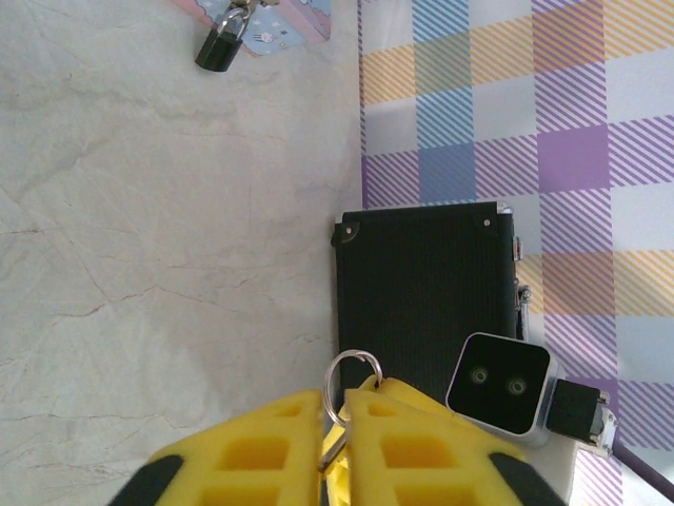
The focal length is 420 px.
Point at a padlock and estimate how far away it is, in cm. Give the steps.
Position in the image: (223, 42)
Edges: (212, 30), (239, 46)
Apparent span = sqrt((239 - 212)^2 + (46 - 30)^2) = 31 px
Actual span ≈ 2.4 cm
Distance from the camera = focal length * actual span / apparent span = 420 * 2.4 / 31 = 32.5 cm
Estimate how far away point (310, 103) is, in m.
0.49
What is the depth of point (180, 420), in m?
0.29
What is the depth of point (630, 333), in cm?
55.2
